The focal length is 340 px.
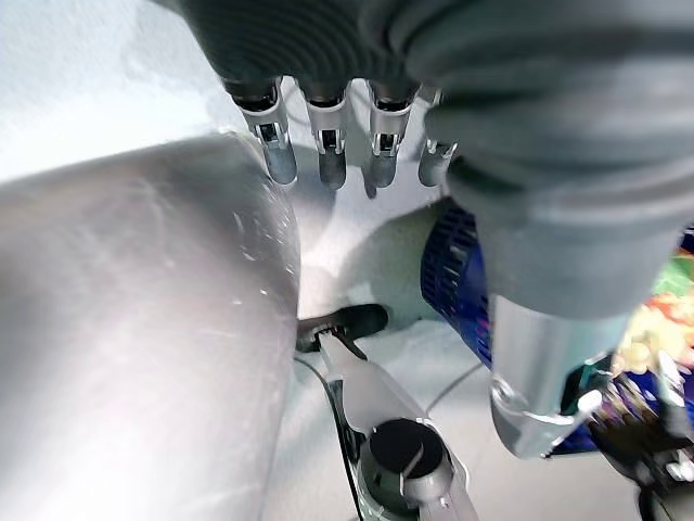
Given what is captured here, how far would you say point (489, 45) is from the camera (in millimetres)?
71

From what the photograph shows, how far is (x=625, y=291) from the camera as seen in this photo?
90mm

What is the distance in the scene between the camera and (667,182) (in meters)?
0.072

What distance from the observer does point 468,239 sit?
0.503 meters

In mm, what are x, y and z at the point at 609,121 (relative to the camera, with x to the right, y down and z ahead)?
(50, -31, 65)

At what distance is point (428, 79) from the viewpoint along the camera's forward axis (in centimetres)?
9.0

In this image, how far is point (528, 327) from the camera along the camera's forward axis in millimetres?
113

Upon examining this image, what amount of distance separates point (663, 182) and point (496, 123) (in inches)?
1.47

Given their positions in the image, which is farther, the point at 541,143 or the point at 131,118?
the point at 131,118

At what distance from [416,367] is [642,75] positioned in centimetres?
76.1

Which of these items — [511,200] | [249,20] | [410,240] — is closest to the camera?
[511,200]

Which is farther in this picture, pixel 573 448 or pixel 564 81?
pixel 573 448

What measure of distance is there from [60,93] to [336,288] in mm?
518

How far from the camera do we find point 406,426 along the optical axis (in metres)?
0.355

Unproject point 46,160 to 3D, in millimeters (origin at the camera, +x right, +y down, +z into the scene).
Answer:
(-464, -181, 512)

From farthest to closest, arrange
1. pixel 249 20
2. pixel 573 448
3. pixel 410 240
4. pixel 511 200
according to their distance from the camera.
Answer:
pixel 410 240 > pixel 573 448 > pixel 249 20 > pixel 511 200

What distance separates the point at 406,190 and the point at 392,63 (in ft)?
1.802

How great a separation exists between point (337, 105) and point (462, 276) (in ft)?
1.217

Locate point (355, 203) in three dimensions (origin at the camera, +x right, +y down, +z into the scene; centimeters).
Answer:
(0.3, -14.1, 62.6)

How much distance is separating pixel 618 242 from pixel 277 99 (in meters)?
0.141

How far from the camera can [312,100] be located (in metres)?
0.166

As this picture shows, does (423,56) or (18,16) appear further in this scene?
(18,16)

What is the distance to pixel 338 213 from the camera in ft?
2.047
